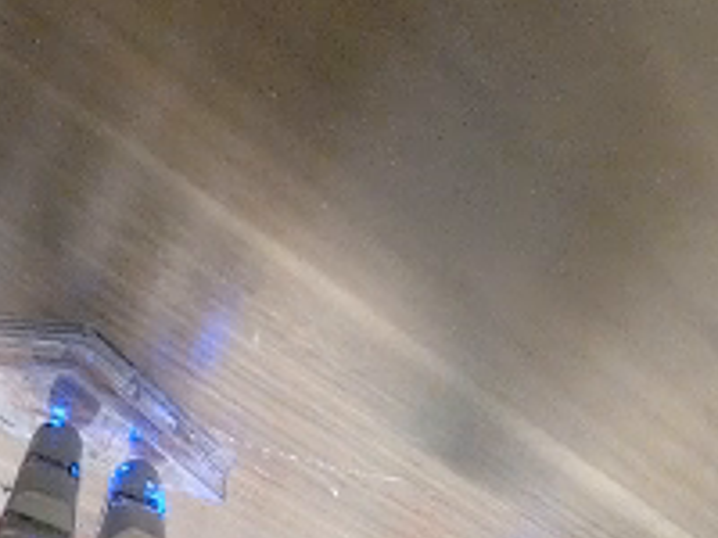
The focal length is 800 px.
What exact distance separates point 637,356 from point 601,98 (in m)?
0.047

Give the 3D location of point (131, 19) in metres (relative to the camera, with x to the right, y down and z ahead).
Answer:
(-0.026, -0.026, 0.092)

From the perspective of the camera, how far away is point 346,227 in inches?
4.60

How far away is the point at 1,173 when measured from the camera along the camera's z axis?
126 mm

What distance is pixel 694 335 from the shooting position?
119 mm

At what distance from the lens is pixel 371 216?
0.114m

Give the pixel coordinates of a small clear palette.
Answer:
(70,392)

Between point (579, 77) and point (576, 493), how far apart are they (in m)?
0.103

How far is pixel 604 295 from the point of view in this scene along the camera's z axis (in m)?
0.116

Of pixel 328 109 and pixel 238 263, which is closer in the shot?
pixel 328 109

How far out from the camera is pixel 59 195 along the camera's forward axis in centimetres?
12.8

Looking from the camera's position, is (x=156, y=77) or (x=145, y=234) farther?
(x=145, y=234)

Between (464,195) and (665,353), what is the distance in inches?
1.48

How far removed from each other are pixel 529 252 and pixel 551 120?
0.072ft

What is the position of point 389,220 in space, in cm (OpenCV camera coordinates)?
(0.3, -0.5, 11.3)

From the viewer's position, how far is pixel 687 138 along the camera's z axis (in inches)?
3.61

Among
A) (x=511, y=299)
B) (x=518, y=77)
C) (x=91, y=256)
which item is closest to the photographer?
(x=518, y=77)

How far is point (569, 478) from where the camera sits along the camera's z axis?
169mm
